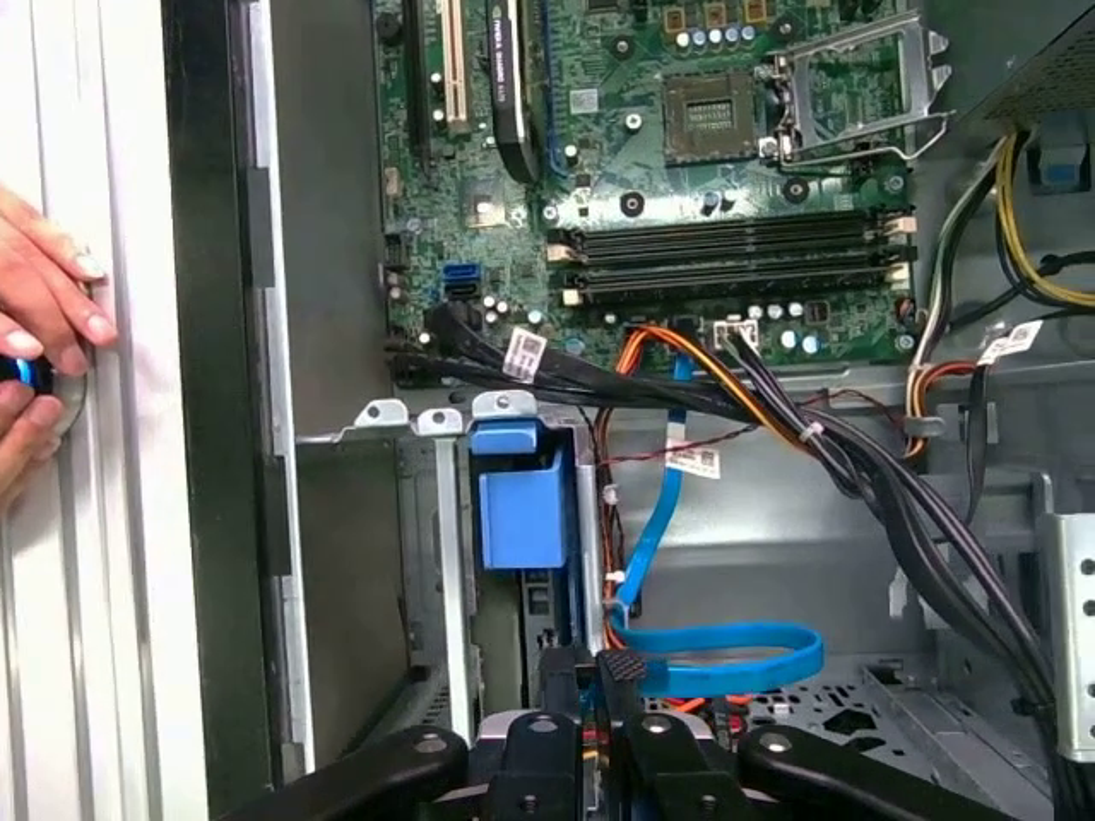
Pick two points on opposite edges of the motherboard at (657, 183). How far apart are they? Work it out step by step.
True size ~ 24.3 cm
Opposite edges: (384, 183), (909, 183)
Size in pixels = 909 - 384 = 525 px
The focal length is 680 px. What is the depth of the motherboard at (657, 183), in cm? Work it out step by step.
Distance = focal length * true size / size in pixels = 680 * 24.3 / 525 = 31.5 cm
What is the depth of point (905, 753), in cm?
25.0
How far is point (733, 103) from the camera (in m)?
0.31
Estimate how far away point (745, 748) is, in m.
0.11
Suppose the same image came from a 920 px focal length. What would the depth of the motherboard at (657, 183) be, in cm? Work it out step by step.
Distance = focal length * true size / size in pixels = 920 * 24.3 / 525 = 42.6 cm
